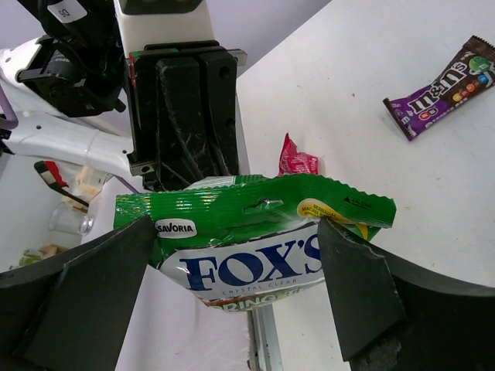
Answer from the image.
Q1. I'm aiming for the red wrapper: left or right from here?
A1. right

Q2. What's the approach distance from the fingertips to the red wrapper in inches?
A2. 8.8

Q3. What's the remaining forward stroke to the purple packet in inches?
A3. 9.0

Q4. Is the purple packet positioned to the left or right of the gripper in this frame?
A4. right

